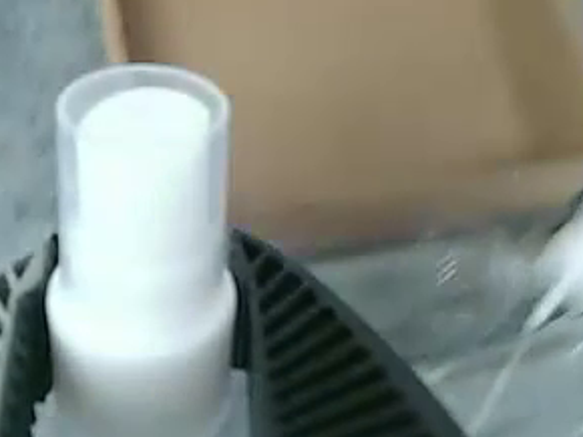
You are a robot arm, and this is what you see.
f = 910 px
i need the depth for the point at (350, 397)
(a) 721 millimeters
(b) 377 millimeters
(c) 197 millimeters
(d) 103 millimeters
(d) 103 millimeters

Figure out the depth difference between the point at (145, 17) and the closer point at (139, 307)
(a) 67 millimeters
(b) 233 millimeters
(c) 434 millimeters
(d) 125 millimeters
(b) 233 millimeters

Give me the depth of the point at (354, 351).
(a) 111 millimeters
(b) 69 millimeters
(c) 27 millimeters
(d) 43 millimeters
(a) 111 millimeters

